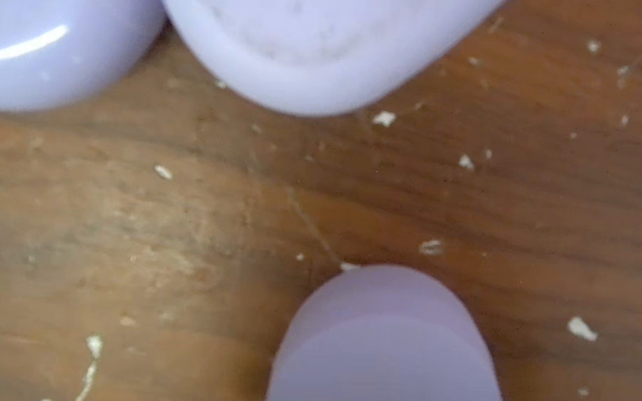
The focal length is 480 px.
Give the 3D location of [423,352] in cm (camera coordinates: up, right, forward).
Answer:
(-2.3, 1.7, 7.5)

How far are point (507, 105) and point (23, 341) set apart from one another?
0.11m

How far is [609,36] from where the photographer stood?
3.26 inches

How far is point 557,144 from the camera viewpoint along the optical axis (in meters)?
0.09

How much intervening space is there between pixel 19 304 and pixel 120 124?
1.67 inches

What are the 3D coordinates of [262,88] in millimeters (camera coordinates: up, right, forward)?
(14, -7, 67)

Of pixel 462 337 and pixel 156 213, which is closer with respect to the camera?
pixel 462 337

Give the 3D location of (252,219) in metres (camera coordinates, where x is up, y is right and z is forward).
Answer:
(-0.004, -0.013, 0.097)

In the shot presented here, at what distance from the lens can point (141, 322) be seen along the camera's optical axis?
0.342ft

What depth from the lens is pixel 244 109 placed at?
9.2cm

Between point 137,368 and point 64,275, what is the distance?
2.3cm

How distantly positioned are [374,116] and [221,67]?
0.108 ft

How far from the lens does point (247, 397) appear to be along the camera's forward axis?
10.7cm

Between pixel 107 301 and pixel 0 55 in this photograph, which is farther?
pixel 107 301

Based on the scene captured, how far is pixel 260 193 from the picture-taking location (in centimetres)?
9.5

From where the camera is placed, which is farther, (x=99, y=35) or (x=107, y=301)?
(x=107, y=301)

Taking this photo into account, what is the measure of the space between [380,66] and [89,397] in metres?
0.09

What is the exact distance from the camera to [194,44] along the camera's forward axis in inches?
2.66

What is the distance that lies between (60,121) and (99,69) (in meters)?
0.02

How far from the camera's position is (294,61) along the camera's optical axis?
6.3 centimetres

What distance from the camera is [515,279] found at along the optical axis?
9.5cm
